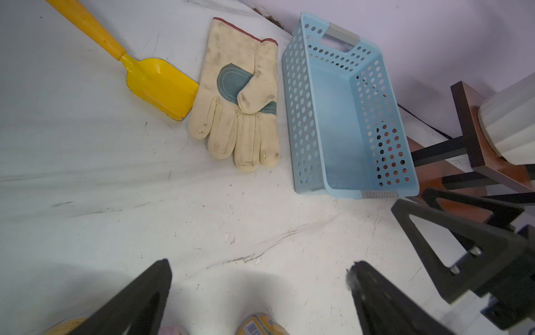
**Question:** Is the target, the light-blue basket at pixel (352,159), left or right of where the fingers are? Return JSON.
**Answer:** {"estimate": "right"}

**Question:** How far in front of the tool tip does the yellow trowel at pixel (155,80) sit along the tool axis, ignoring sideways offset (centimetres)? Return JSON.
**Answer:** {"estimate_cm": 21.9}

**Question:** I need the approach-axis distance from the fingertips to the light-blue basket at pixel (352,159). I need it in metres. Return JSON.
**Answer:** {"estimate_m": 0.298}

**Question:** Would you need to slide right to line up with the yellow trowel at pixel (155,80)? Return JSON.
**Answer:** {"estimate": false}

